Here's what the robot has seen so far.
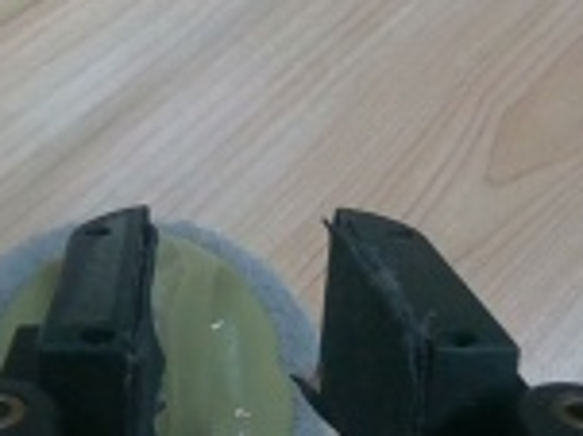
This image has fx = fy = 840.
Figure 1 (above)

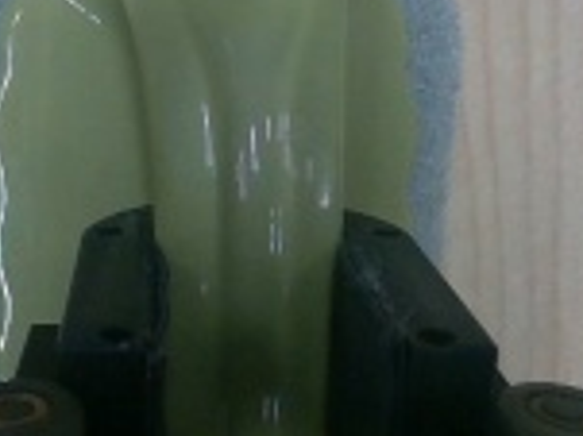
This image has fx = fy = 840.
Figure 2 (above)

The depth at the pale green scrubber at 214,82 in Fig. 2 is 9.6 centimeters.
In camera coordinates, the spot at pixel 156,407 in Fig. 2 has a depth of 7.7 centimeters.
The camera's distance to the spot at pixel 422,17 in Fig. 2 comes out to 13.5 centimeters.
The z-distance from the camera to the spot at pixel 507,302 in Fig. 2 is 18.5 centimeters.
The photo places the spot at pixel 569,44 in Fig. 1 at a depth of 27.0 centimeters.
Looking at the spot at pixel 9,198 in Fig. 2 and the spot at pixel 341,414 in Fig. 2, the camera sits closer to the spot at pixel 341,414 in Fig. 2.
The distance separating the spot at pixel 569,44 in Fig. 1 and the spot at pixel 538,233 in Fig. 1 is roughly 6.9 centimeters.
